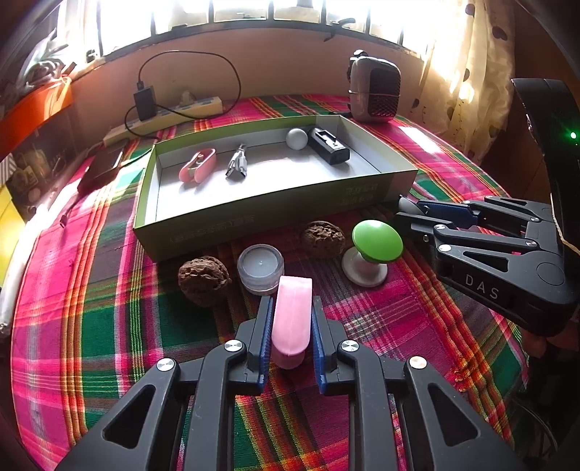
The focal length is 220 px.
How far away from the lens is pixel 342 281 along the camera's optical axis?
14.2cm

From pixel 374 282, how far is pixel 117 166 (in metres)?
0.33

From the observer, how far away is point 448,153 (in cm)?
32.1

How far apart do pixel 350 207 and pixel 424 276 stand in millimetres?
83

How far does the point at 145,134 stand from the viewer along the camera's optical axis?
1.065 ft

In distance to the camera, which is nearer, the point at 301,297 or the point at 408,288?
the point at 301,297

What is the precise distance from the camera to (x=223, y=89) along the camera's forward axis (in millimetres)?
426

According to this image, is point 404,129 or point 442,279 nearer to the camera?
point 442,279

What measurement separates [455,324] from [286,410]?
0.13 meters

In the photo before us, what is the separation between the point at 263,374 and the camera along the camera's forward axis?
0.229 ft

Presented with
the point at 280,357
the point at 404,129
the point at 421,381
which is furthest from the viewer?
the point at 404,129

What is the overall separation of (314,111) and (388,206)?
0.31 m

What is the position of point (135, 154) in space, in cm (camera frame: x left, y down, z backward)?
(24.1, -14.2, -26.6)

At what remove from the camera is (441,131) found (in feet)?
1.88

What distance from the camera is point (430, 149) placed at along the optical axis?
0.31 m

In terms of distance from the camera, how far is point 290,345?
0.304 feet

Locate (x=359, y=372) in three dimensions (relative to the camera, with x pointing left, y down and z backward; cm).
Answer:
(-2.3, 4.2, -6.4)

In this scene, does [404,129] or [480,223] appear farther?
[404,129]

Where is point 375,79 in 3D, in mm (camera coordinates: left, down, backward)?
(-148, -286, -285)

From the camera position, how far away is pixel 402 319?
0.12 metres

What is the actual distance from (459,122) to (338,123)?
26.68 inches

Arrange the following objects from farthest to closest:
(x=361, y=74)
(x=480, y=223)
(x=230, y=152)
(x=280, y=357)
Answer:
(x=361, y=74) > (x=230, y=152) > (x=480, y=223) > (x=280, y=357)

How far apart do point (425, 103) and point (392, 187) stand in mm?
710
